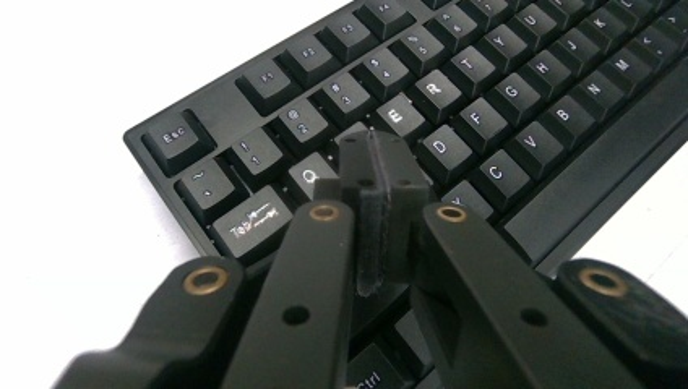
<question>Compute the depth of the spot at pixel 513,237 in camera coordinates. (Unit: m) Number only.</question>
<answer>0.113</answer>
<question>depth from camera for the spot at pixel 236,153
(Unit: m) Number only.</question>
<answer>0.115</answer>
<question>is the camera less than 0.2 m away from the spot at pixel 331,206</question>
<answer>yep</answer>
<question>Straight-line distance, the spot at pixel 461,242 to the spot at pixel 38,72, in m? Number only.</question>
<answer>0.178</answer>
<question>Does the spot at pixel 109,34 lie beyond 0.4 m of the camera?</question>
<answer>nope</answer>
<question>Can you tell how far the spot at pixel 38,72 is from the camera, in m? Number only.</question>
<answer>0.145</answer>
